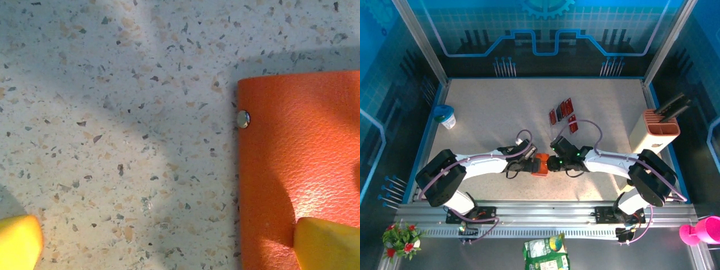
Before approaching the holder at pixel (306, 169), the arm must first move 1.9 inches to the right and 0.9 inches up.
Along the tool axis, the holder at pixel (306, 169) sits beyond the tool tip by 0.2 inches.
